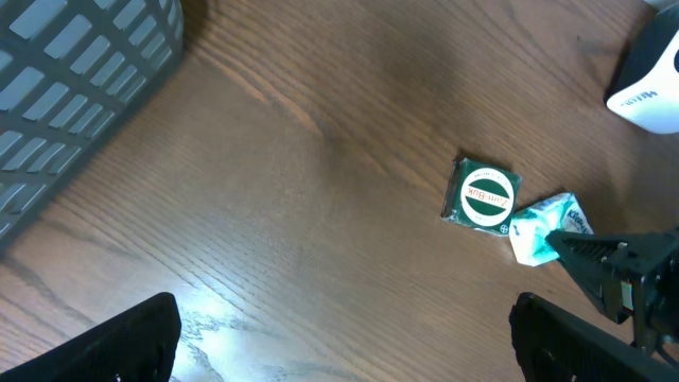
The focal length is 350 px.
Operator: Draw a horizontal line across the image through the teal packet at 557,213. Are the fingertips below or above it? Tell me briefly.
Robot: The fingertips appear below the teal packet at 557,213 in the image.
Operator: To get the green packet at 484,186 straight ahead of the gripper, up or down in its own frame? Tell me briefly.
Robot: The gripper should go down.
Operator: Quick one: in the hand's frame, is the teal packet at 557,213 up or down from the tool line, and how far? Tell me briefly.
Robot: Go 0.096m down.
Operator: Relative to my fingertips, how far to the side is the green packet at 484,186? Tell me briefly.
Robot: About 0.137m right.
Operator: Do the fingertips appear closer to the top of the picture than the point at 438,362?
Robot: Yes.
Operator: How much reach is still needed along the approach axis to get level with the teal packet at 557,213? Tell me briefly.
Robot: The teal packet at 557,213: 0.223m.
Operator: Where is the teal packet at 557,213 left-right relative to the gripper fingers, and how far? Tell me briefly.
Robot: Approximately 0.213m right.
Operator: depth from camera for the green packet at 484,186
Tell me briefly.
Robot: I'd estimate 0.332m.
